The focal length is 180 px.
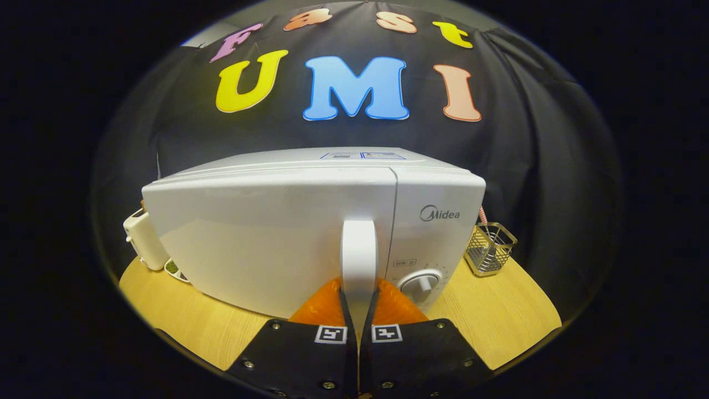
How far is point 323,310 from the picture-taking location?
8.7cm

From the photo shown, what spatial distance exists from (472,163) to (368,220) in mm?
619

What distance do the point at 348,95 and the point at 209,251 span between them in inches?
23.13

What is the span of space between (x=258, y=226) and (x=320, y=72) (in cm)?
62.4

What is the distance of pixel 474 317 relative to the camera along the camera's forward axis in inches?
7.63

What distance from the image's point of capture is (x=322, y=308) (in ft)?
0.29

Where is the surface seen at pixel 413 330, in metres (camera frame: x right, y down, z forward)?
(0.025, 0.066, 0.063)

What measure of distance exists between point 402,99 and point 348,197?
563 mm

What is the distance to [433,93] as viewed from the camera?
46.5 cm

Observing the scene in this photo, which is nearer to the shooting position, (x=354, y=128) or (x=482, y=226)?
(x=482, y=226)

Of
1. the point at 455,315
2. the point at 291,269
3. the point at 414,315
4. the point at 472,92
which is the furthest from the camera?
the point at 472,92

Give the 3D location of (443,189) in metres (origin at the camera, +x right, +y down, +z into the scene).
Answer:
(0.053, -0.012, 0.106)

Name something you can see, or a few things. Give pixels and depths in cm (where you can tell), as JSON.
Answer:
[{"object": "white box-shaped microwave", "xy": [438, 182], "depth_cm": 10.4}, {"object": "wire mesh basket", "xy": [489, 250]}, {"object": "pale wooden tabletop", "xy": [499, 316]}, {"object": "cream plastic appliance", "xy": [144, 238]}, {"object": "round white dial", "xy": [421, 285], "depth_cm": 13.4}]

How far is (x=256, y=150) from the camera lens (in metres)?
0.53

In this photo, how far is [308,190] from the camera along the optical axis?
0.10 m

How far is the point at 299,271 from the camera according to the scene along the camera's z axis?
0.14 metres

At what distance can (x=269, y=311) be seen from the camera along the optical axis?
0.18 metres
